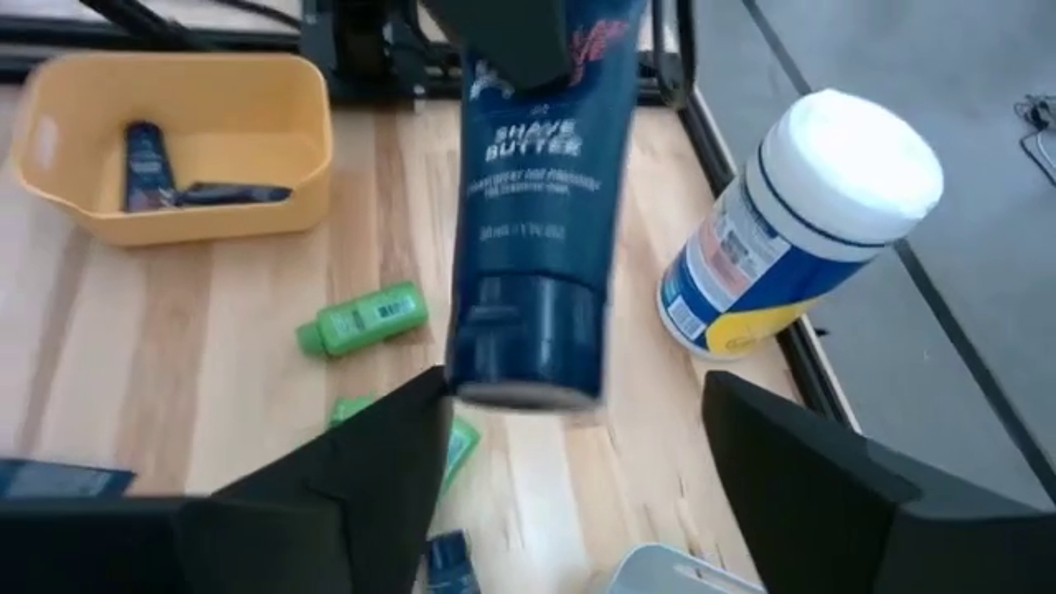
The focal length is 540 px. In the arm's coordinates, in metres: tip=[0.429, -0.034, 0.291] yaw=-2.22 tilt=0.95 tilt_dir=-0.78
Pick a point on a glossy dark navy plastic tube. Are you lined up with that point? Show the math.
Glossy dark navy plastic tube: pixel (532, 231)
Going straight down, the gripper lands at: (582, 394)
Gap right in the picture ≈ -0.015 m
Gap up in the picture ≈ 0.017 m
Picture right, in the arm's axes = (cos(yaw), sin(yaw)) = (cos(-2.22), sin(-2.22)) = (-0.605, -0.797)
Picture up, in the arm's axes = (-sin(yaw), cos(yaw)) = (0.797, -0.605)
Move = gap right × picture right + gap up × picture up = -0.015 × (-0.605, -0.797) + 0.017 × (0.797, -0.605) = (0.023, 0.002) m
Goal = tip + move = (0.429, -0.034) + (0.023, 0.002) = (0.452, -0.032) m
Length of the move = √(0.023² + 0.002²) = 0.023 m
Lined up (within 0.02 m)? 0.023 ≥ 0.02, so no
